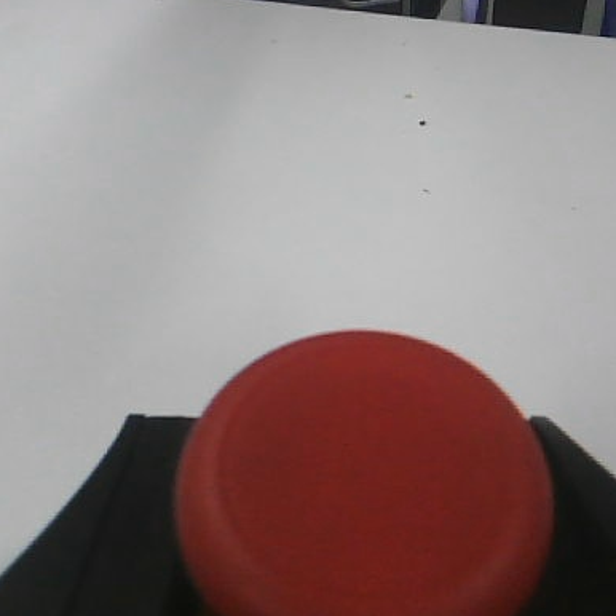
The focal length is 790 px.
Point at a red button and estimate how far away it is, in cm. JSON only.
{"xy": [364, 501], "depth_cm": 7.8}
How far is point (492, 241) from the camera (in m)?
0.203
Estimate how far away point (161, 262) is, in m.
0.202
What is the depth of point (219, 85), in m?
0.268
